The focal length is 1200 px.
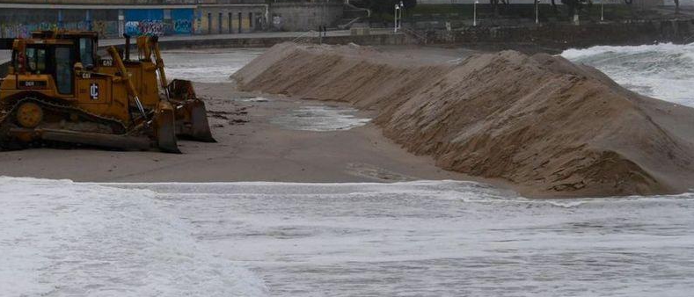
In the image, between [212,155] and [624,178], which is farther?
[212,155]

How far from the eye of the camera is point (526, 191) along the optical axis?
18021 millimetres

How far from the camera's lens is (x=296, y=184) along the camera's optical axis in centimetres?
1870

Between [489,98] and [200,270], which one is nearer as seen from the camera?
[200,270]

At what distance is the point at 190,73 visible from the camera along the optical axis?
55.0m

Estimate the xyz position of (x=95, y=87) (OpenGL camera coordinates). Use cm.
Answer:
(-457, 111, -2165)

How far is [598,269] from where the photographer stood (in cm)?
1262

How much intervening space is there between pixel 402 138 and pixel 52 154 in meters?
7.49

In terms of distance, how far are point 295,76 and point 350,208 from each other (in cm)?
2795

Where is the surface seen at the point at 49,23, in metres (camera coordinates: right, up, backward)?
(-19.58, 8.25, -78.35)

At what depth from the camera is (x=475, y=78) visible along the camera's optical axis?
2583cm

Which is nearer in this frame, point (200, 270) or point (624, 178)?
point (200, 270)

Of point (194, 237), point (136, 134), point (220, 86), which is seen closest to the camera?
point (194, 237)

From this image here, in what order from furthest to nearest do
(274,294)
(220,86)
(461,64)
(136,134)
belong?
(220,86)
(461,64)
(136,134)
(274,294)

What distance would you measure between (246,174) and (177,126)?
188 inches

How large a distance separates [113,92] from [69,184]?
4.30 metres

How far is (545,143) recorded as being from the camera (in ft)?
65.1

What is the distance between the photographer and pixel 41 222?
14.3 metres

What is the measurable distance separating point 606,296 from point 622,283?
63 centimetres

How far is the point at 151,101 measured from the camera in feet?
74.7

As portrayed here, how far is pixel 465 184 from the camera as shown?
61.7 ft

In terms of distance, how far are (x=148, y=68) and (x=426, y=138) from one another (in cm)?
562

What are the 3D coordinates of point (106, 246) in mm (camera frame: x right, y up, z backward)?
(-2621, -1070, -13059)
